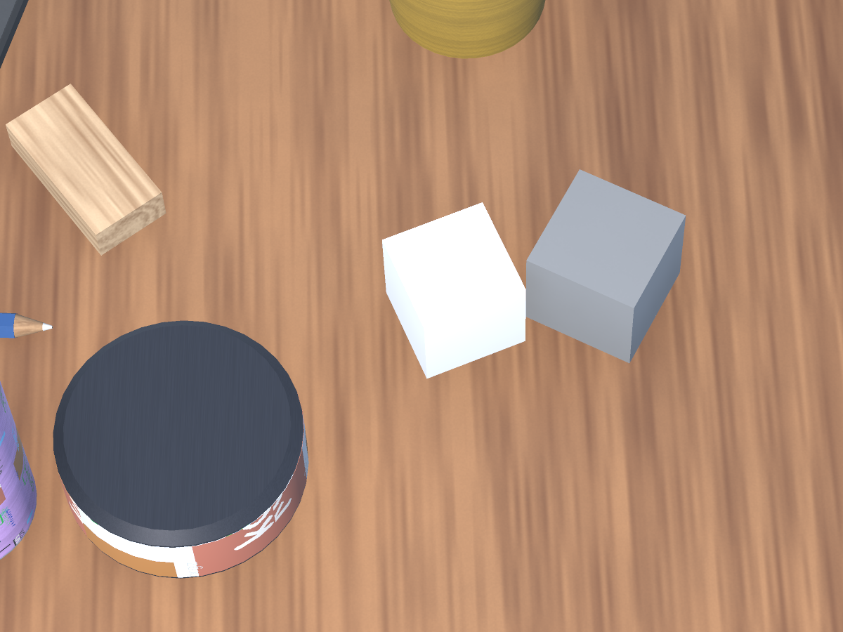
Q1. What's the distance to the can near (181, 449) from the camera position?
A) 96 cm B) 62 cm
A1. A) 96 cm

Q2. depth from camera for the cube near (454, 290)
A) 210 cm B) 307 cm C) 144 cm D) 99 cm
A2. D) 99 cm

Q3. What's the distance to the surface at (532, 17) from the camera position?
A) 107 cm B) 230 cm
A3. A) 107 cm

Q4. distance camera the block near (86, 169)
A) 301 cm B) 177 cm C) 104 cm D) 511 cm
A4. C) 104 cm

Q5. Give me the range from the camera to the surface at (578, 243).
A) 142 cm B) 69 cm C) 48 cm D) 99 cm
A5. D) 99 cm

Q6. Depth to the surface at (422, 324), please.
A) 98 cm B) 244 cm C) 155 cm D) 385 cm
A6. A) 98 cm

